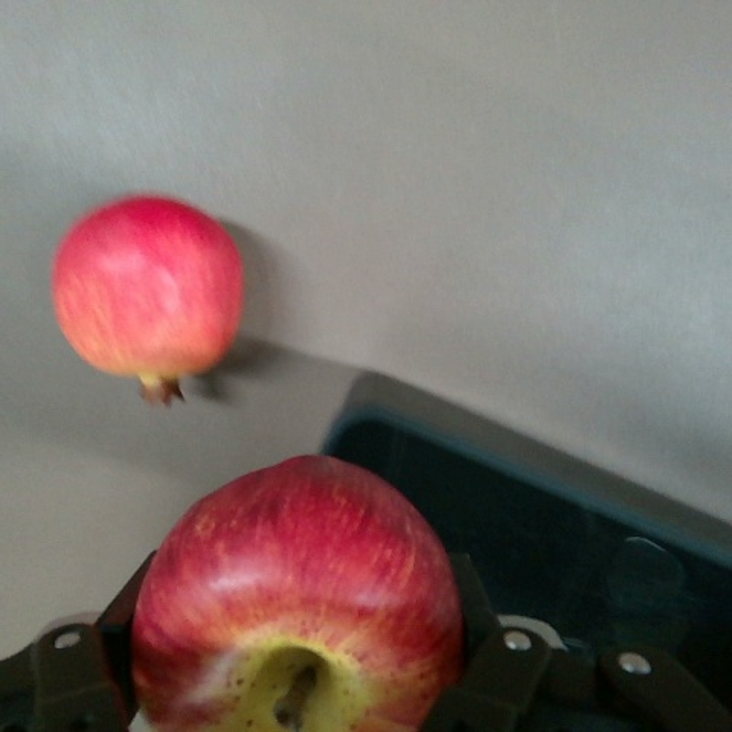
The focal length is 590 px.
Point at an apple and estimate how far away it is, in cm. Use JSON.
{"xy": [299, 606], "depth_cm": 10.6}
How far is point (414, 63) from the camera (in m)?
0.262
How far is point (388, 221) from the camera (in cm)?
27.8
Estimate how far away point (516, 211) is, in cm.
27.4
